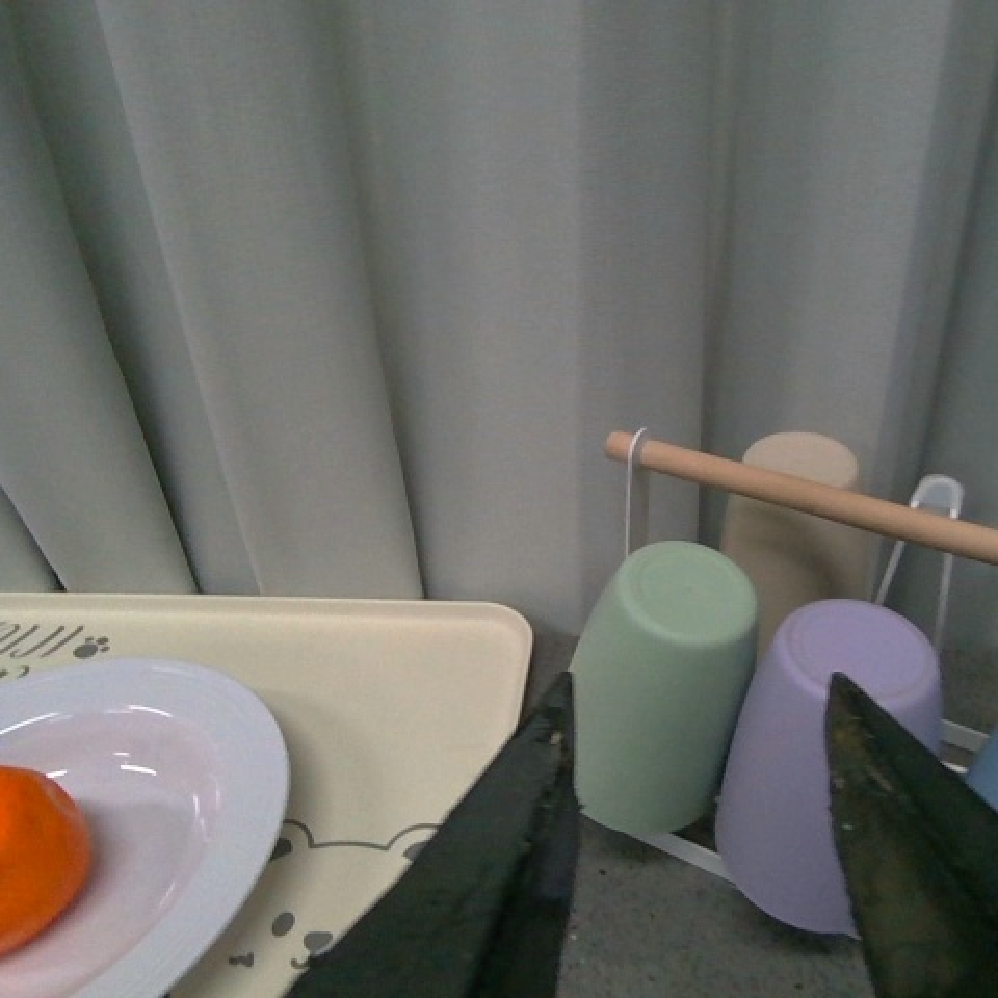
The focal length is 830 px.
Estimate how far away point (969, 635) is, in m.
0.50
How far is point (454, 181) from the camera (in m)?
0.38
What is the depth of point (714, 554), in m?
0.31
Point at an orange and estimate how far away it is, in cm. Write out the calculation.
Location: (21, 851)
Endpoints: (20, 770), (20, 944)
Span in the image = 944 − 770 = 174 px
Actual span ≈ 6.8 cm
Depth = focal length × actual span / span in the image = 830 × 6.8 / 174 = 32.4 cm
